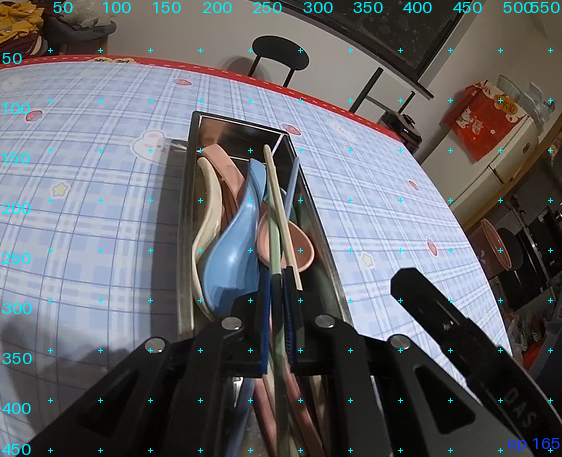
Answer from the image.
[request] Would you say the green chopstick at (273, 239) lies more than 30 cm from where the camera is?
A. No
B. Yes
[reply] A.
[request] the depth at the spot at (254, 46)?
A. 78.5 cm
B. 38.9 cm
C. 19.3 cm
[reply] A.
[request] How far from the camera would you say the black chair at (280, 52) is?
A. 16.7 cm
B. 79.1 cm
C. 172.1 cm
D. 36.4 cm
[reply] B.
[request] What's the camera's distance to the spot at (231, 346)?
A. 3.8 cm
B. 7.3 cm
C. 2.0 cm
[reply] B.
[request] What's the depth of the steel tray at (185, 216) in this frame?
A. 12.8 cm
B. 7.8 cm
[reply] A.
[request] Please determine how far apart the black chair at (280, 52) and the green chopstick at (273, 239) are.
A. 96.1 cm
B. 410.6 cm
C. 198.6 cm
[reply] A.
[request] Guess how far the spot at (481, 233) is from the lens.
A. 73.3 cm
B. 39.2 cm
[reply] A.
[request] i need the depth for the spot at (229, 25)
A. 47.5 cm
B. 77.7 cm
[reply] B.
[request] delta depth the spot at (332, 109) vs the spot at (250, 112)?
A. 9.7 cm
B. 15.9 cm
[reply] B.
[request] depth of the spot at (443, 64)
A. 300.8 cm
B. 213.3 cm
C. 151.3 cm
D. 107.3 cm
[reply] D.
